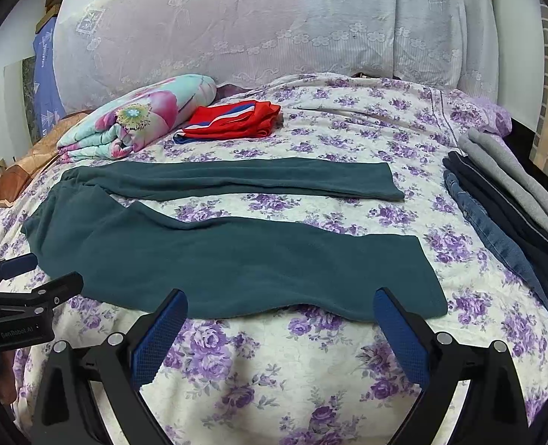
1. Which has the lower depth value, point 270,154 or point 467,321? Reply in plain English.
Going with point 467,321.
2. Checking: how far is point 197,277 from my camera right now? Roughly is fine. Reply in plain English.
Roughly 20 centimeters.
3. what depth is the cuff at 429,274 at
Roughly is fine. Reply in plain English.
Looks like 19 centimeters.
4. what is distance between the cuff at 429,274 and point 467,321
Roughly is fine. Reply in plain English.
My estimate is 7 centimeters.
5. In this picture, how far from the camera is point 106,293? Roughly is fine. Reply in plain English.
It's 19 centimeters away.
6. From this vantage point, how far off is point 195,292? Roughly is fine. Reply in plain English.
Estimated at 19 centimeters.
